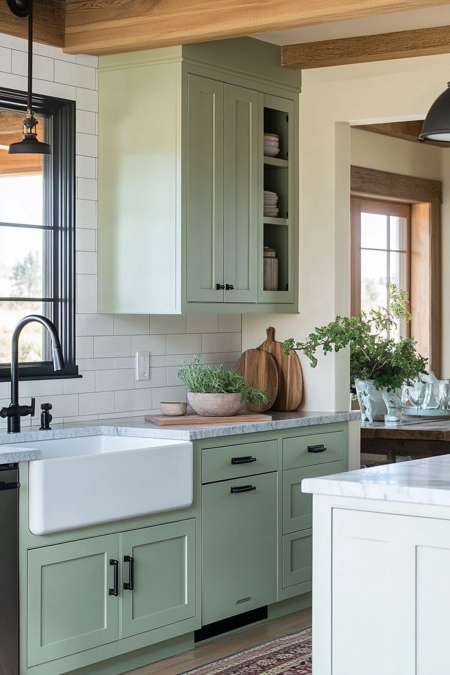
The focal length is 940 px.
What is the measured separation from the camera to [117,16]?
418cm

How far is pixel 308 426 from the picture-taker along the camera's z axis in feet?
15.3

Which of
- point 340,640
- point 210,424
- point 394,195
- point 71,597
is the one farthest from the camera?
point 394,195

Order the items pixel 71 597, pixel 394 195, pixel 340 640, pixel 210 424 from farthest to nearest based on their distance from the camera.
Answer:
pixel 394 195 > pixel 210 424 > pixel 71 597 > pixel 340 640

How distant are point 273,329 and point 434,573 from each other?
108 inches

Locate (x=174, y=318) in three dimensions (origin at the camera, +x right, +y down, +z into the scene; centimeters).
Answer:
(-26, -10, 489)

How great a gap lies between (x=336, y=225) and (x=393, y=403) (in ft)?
3.74

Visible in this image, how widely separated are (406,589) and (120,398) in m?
2.26

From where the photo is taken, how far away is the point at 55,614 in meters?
3.43

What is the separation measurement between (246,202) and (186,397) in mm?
1054

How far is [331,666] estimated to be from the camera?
2.73 metres

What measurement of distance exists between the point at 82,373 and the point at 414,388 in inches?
96.9

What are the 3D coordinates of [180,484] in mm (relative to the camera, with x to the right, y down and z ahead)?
(-184, 610, 3896)

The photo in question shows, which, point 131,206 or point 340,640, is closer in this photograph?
point 340,640

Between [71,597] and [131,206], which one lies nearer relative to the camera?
[71,597]

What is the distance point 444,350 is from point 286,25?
4467 mm

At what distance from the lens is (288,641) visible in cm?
418

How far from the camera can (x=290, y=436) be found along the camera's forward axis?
4.55m

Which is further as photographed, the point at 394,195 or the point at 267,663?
the point at 394,195

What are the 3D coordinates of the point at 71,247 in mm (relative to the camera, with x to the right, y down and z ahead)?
(-714, -420, 4375)

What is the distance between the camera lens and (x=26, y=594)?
3.34m

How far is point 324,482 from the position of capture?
2.74 metres

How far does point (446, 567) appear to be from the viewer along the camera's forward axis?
8.30ft
